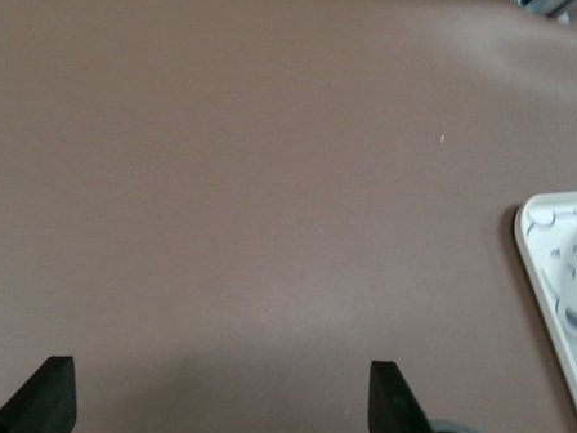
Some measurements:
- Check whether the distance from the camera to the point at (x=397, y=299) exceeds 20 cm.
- Yep.
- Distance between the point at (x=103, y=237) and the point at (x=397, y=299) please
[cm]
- 19 cm.
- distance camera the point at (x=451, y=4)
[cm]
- 47 cm.
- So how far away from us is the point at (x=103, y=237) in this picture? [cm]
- 27 cm.
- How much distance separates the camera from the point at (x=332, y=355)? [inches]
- 12 in.
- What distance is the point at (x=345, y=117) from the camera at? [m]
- 0.37 m.
